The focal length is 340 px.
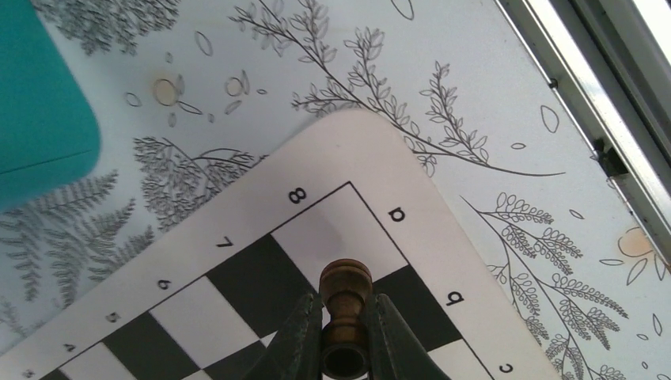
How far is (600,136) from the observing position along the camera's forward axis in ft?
0.33

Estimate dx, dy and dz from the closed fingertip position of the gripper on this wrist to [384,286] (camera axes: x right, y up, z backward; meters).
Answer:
(0.016, -0.002, -0.032)

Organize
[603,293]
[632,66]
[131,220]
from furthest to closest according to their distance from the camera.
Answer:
[131,220] > [603,293] > [632,66]

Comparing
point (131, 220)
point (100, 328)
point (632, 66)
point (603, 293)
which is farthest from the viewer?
point (100, 328)

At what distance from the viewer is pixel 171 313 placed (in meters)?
0.15

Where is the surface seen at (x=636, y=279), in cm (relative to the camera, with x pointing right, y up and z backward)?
(9.9, -3.0, -11.2)

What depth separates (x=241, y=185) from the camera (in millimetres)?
124

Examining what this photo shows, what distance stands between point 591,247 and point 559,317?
0.095ft

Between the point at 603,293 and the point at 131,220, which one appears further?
the point at 131,220

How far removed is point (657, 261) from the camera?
0.11 metres

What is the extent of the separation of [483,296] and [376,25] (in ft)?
0.32

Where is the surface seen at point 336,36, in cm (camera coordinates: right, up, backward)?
(0.0, 4.6, -10.4)

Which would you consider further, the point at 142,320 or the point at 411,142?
the point at 142,320

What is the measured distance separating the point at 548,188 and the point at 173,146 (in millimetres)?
129

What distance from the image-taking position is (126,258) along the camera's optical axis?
0.15 metres

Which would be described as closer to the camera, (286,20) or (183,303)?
(286,20)

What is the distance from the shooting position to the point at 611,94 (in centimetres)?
9.7

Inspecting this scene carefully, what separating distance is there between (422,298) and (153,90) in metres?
0.12

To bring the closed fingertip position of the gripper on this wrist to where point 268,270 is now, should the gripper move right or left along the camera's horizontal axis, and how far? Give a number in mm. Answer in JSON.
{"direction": "left", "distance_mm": 28}

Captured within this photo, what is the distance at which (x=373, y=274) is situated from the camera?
0.415 ft

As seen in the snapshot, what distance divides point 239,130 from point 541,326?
12.9 cm

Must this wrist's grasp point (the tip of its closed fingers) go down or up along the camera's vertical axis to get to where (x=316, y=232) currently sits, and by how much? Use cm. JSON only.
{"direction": "up", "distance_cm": 1.9}

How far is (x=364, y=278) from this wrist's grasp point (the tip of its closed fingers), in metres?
0.01

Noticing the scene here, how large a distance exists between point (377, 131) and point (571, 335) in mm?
102

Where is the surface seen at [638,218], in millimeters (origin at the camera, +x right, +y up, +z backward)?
(94, -9, -106)

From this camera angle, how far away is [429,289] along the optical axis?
0.408ft

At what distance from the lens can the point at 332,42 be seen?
105 millimetres
